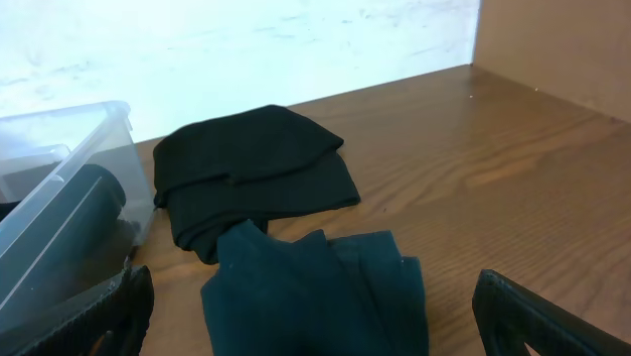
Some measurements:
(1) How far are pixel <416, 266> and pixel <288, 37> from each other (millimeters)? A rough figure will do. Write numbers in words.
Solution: Four hundred eighteen millimetres.
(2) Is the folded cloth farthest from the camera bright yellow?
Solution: No, it's black.
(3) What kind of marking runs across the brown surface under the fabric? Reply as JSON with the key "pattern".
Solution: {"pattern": "wood grain"}
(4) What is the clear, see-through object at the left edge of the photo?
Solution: It is a clear plastic box or bin.
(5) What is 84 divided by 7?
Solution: It's 12.
